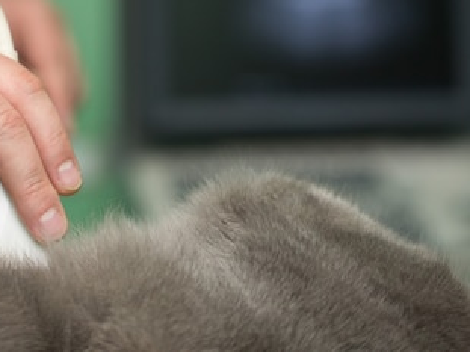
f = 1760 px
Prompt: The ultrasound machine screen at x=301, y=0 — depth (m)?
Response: 1.459 m.

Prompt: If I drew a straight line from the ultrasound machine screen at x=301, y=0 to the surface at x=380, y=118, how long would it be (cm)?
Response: 11.9 cm.

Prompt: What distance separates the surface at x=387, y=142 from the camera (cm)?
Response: 147.4 cm.

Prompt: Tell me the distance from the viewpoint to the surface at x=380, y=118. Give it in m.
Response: 1.466 m.

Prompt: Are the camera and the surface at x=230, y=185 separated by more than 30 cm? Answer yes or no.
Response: Yes.

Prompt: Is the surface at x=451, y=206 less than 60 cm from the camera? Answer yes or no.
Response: No.

